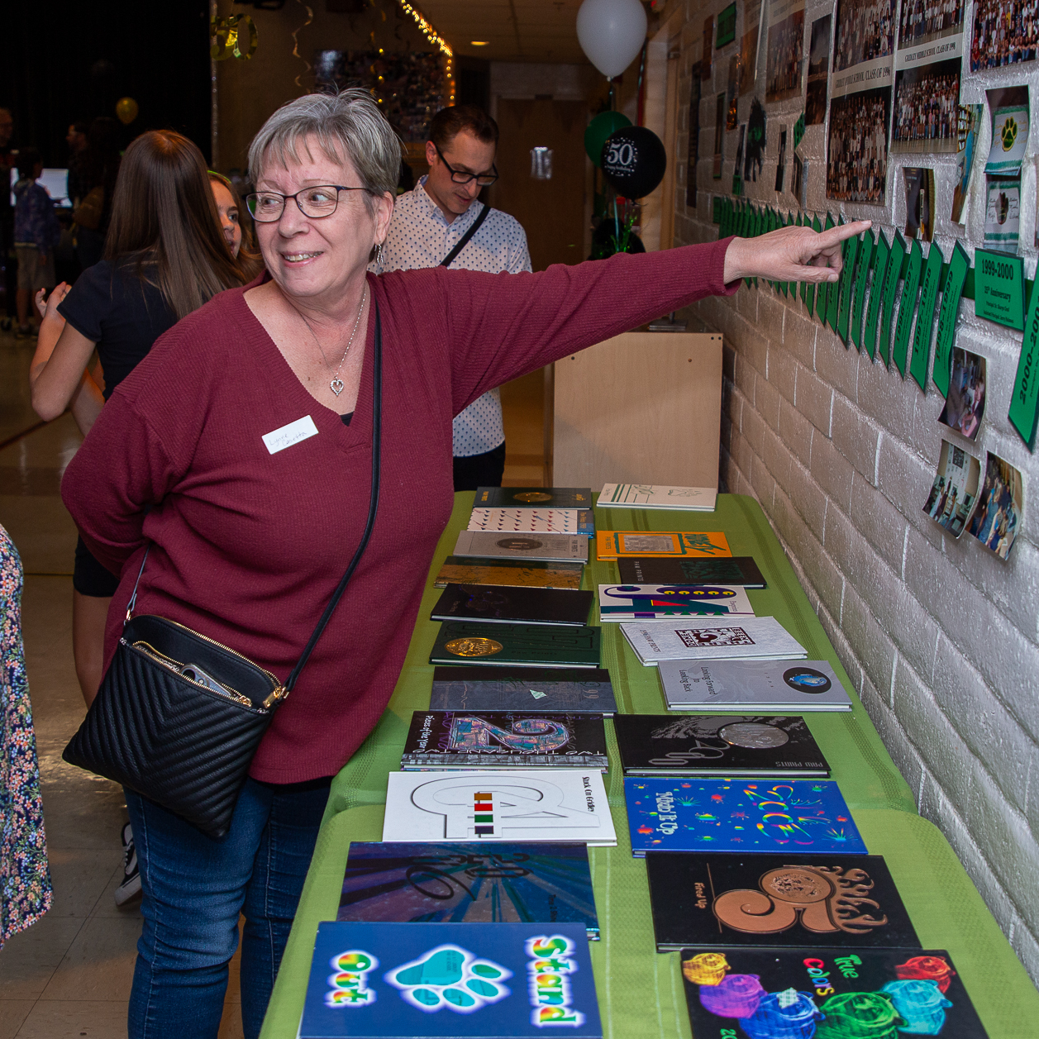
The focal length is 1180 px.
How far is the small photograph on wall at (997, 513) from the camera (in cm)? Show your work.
Edge pixels: (1010, 465), (987, 548)
Actual size ≈ 9.1 cm
Size in the image = √((1010 − 987)² + (548 − 465)²) = 86 px
Depth = focal length × actual size ÷ size in the image = 1180 × 9.1 ÷ 86 = 124.9 cm
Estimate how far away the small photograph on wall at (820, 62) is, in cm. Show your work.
Edge pixels: (822, 16), (814, 124)
Actual size ≈ 20.0 cm
Size in the image = √((822 − 814)² + (124 − 16)²) = 108 px
Depth = focal length × actual size ÷ size in the image = 1180 × 20.0 ÷ 108 = 218.5 cm
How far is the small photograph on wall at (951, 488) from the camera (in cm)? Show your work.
Edge pixels: (964, 450), (942, 527)
Actual size ≈ 9.4 cm
Size in the image = √((964 − 942)² + (527 − 450)²) = 80 px
Depth = focal length × actual size ÷ size in the image = 1180 × 9.4 ÷ 80 = 138.7 cm
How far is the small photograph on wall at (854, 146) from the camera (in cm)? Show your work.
Edge pixels: (860, 91), (854, 202)
Actual size ≈ 17.6 cm
Size in the image = √((860 − 854)² + (202 − 91)²) = 111 px
Depth = focal length × actual size ÷ size in the image = 1180 × 17.6 ÷ 111 = 187.1 cm
